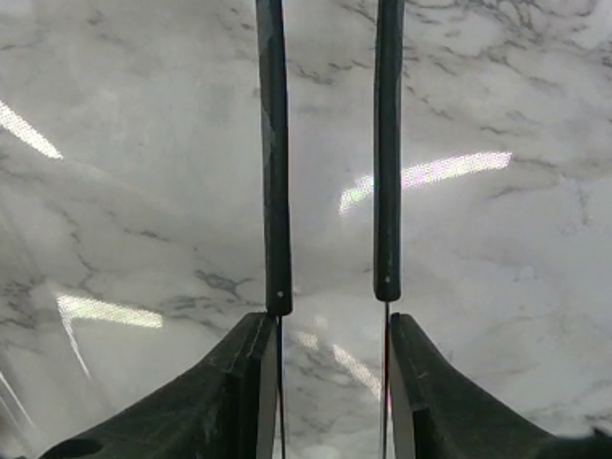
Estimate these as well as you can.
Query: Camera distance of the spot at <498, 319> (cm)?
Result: 21.7
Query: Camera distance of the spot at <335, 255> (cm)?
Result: 20.9
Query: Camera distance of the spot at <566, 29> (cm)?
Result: 19.9
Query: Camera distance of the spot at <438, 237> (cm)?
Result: 21.0
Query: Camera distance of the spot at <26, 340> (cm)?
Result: 20.8
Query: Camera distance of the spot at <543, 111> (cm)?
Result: 20.4
